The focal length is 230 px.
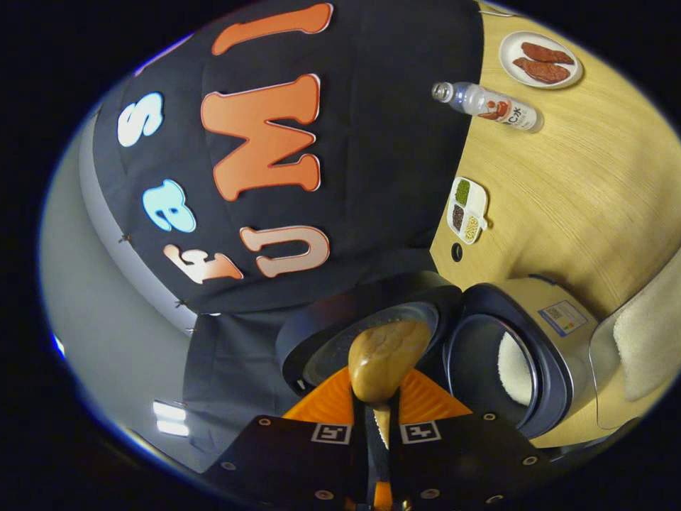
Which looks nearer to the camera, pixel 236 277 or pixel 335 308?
pixel 335 308

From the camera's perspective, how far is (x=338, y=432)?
0.060 meters

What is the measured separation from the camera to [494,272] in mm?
429

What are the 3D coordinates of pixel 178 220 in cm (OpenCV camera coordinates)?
(-57.7, -14.0, 64.7)

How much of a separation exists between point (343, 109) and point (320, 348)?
530 mm

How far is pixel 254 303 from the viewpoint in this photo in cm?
101.6

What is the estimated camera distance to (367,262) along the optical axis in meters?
0.881

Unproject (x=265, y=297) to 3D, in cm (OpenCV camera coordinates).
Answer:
(-34.7, 21.5, 99.7)

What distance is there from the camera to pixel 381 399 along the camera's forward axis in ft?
0.289

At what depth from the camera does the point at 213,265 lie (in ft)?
2.747

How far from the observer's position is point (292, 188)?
23.71 inches

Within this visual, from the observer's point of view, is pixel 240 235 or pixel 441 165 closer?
pixel 441 165

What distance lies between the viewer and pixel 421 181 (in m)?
0.599

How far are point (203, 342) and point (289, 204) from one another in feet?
3.158

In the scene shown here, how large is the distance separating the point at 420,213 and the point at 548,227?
1.515 feet

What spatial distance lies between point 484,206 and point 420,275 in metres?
0.345

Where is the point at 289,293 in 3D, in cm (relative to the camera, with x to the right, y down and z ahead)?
(-22.6, 18.7, 97.9)

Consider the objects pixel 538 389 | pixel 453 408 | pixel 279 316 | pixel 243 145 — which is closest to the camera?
pixel 453 408

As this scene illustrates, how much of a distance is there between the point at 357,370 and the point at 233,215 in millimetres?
693

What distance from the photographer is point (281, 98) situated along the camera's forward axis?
391 millimetres

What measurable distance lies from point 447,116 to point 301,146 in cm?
37.7

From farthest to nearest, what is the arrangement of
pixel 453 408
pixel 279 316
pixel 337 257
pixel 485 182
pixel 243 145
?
pixel 279 316 > pixel 337 257 > pixel 243 145 > pixel 485 182 > pixel 453 408

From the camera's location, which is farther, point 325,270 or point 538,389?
point 325,270
